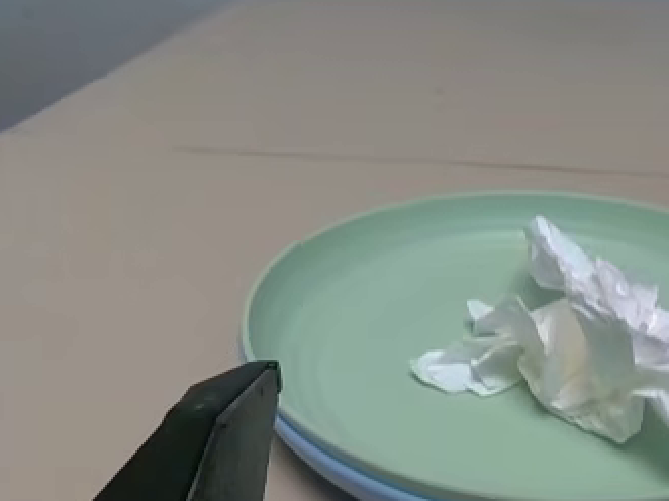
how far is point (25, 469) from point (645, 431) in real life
I'd say 7.0 in.
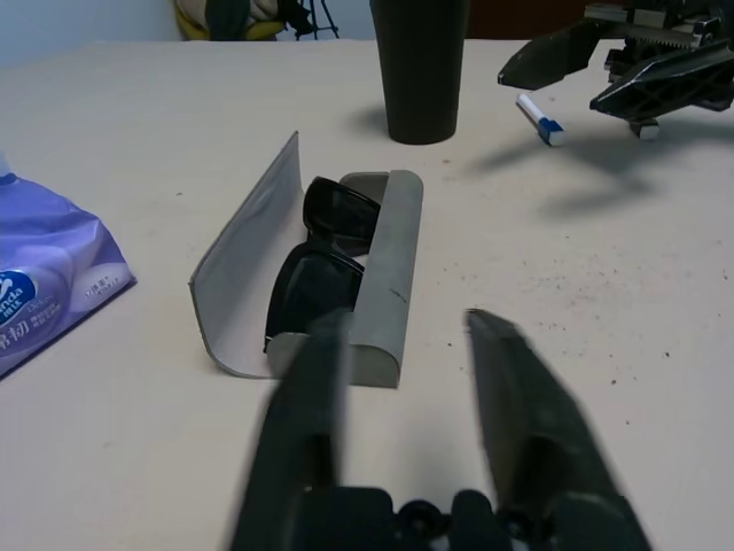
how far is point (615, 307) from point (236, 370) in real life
I'd say 6.9 in.
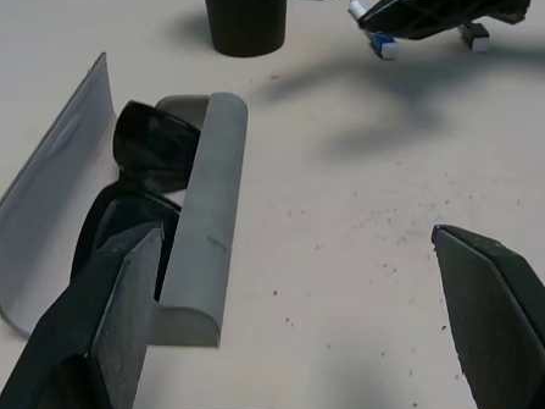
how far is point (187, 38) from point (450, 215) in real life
I'd say 10.8 in.
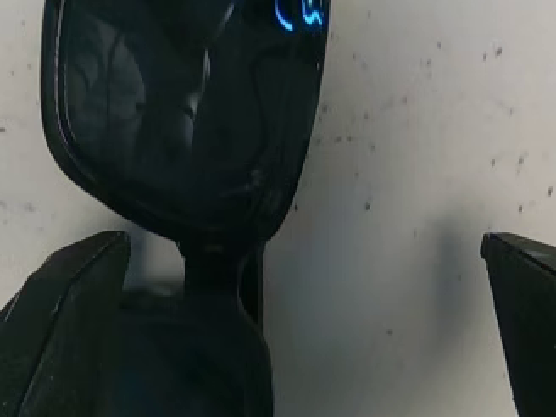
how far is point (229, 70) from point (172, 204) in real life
I'd say 1.0 in.
